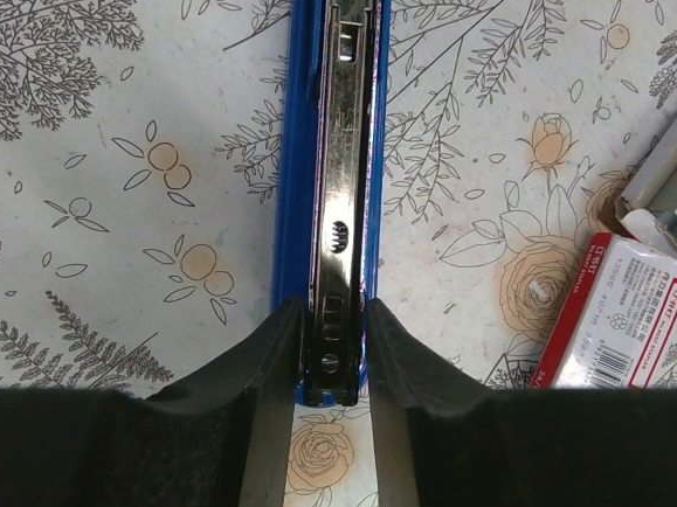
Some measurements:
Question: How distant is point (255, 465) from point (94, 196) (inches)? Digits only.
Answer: 4.5

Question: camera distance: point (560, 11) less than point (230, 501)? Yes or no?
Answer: No.

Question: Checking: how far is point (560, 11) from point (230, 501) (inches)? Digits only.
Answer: 7.2

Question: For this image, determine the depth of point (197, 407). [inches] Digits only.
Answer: 2.5

